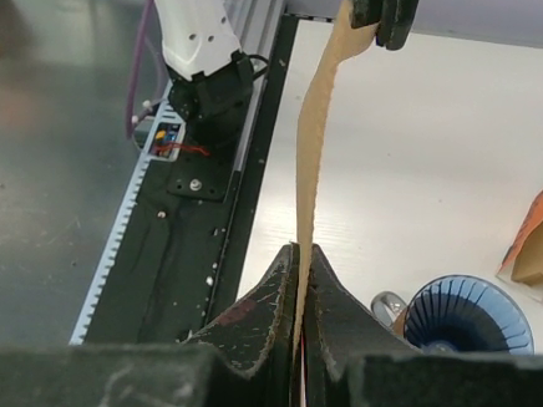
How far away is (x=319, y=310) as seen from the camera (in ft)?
0.305

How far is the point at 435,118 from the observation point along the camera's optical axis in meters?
0.643

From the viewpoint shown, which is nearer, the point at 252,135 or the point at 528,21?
the point at 252,135

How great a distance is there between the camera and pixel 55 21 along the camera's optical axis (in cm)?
75.5

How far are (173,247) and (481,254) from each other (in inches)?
13.84

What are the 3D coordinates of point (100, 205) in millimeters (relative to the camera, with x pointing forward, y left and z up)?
(596, 201, -2)

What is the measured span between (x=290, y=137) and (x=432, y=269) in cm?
24.5

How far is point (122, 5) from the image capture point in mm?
770

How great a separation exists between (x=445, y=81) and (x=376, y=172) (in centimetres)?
19.2

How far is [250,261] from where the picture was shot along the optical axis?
0.556 metres

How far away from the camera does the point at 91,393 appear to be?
3.3 cm

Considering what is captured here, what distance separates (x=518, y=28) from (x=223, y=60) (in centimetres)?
53.8

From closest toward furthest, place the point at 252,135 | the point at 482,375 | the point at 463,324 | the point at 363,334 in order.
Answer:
the point at 482,375 → the point at 363,334 → the point at 463,324 → the point at 252,135

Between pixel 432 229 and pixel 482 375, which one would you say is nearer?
pixel 482 375

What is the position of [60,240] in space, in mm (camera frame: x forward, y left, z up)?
(575, 238, -42)

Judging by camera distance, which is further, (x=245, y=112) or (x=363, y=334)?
(x=245, y=112)

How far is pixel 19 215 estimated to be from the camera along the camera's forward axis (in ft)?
1.944

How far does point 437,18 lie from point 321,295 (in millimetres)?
788

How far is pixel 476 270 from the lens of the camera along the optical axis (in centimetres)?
53.5

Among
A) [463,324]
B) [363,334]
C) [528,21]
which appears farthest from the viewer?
[528,21]

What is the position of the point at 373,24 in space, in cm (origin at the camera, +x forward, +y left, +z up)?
(9.8, -2.1, 3.7)

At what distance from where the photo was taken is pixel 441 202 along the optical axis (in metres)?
0.580

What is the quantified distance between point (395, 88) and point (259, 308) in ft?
2.064
